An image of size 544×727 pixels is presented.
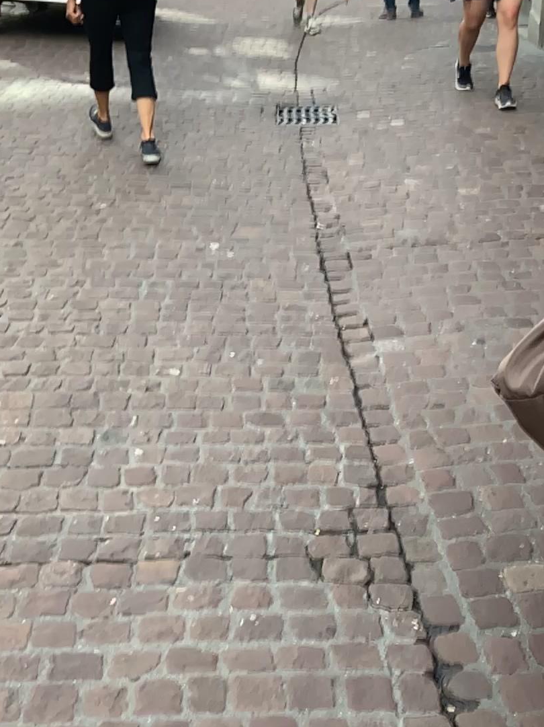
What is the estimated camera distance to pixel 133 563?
8.08 feet

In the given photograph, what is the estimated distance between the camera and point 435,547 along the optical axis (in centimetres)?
254

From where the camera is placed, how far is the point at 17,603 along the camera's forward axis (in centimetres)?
232

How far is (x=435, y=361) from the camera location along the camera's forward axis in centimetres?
347

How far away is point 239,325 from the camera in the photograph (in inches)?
148

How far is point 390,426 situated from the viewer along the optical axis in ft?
10.1

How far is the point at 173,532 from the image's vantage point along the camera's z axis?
2.58m

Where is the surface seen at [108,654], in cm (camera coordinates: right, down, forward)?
(-33, 59, 217)

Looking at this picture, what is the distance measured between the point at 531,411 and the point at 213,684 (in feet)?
3.84

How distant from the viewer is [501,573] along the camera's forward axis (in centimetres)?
243

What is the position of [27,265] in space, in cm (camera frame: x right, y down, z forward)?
(-94, -37, 420)

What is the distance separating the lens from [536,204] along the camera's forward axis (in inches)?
195

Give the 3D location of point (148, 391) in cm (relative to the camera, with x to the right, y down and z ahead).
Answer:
(-37, 9, 327)
